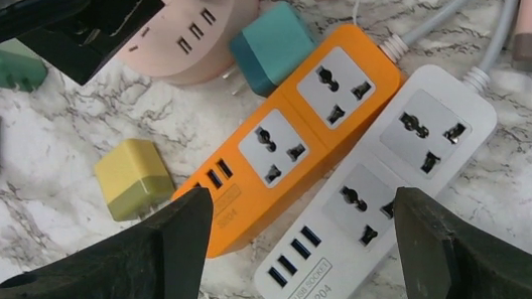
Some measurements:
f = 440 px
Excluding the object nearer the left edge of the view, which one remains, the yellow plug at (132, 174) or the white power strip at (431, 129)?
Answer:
The white power strip
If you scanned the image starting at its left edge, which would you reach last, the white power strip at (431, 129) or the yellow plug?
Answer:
The white power strip
